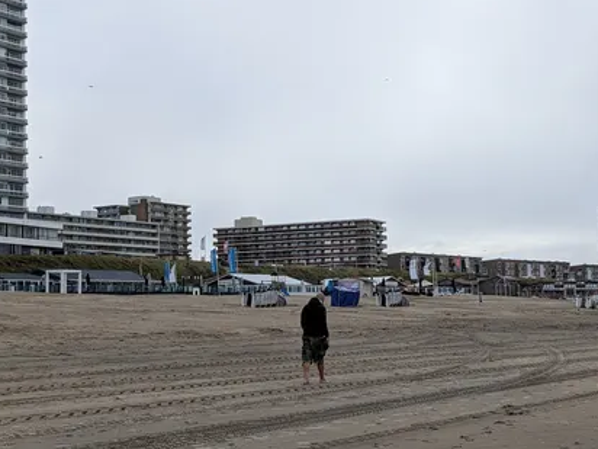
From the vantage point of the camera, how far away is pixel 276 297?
53.5 metres

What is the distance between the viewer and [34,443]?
30.5ft

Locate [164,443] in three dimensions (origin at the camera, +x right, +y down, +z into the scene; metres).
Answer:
(-1.60, 2.61, 9.43)

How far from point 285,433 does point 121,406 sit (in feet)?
10.8

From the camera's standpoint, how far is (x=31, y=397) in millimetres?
13211

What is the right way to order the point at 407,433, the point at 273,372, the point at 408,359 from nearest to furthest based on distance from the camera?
the point at 407,433 < the point at 273,372 < the point at 408,359

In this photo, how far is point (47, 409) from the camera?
11977mm

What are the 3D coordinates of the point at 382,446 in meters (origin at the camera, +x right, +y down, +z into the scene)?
(0.99, 2.65, 9.46)

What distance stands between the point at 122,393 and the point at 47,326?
16.0 meters

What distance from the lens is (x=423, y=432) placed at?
10490 mm

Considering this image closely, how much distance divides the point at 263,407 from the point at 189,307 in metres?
33.5

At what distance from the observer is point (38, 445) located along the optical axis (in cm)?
922

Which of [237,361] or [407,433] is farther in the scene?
[237,361]

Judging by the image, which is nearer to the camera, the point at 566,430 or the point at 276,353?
the point at 566,430

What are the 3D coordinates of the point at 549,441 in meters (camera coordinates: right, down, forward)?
(3.08, 2.68, 9.83)

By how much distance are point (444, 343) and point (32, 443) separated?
2101 centimetres

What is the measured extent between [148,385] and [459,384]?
616 centimetres

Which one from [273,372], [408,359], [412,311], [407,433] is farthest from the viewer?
[412,311]

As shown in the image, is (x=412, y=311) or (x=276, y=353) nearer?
(x=276, y=353)

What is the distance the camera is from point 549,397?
1416cm

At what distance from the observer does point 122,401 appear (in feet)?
42.1

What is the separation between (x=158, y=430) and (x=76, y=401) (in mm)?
3034

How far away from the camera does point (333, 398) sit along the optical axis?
13793 mm
